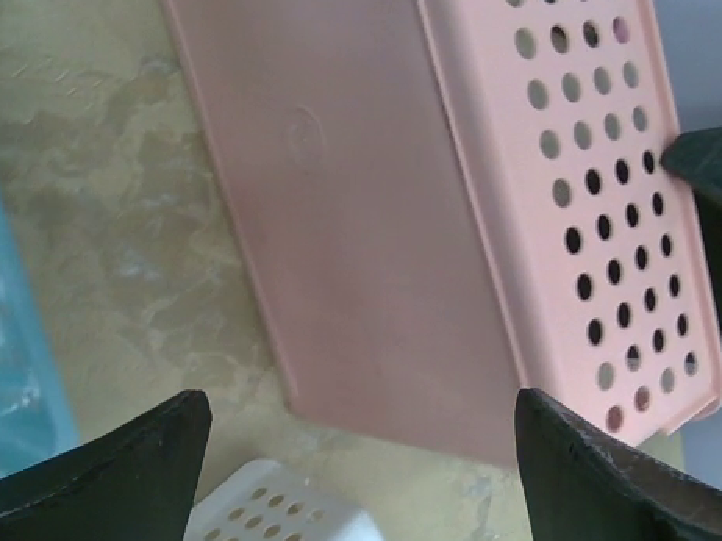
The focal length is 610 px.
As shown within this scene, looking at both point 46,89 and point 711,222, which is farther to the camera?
point 711,222

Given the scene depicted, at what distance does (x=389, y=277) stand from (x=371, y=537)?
118 millimetres

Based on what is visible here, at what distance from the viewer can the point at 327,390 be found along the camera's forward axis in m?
0.302

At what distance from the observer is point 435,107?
0.182 meters

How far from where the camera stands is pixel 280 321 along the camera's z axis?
318mm

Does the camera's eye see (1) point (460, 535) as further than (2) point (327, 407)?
Yes

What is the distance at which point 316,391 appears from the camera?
12.28 inches

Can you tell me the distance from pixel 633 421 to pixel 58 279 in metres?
0.240

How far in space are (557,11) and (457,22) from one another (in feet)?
0.129

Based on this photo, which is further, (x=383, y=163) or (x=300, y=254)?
(x=300, y=254)

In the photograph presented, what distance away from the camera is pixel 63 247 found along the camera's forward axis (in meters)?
0.274

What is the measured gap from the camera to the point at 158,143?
30.7 cm

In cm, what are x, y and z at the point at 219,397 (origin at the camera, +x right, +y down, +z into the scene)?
(-7.2, 6.5, 31.2)

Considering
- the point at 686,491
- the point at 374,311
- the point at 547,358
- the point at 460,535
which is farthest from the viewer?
the point at 460,535

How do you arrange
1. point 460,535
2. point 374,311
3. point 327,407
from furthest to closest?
1. point 460,535
2. point 327,407
3. point 374,311

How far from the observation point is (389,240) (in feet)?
0.723

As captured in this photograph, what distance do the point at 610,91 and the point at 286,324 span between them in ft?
0.615

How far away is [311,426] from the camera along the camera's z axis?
0.347 metres

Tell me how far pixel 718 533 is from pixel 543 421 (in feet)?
0.195

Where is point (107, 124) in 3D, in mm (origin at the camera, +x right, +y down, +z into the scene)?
(-118, -68, 292)

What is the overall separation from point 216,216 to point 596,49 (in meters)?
0.202

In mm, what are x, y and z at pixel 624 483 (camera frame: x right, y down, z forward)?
(38, 31, 83)

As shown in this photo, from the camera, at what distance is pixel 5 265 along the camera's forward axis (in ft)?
0.609
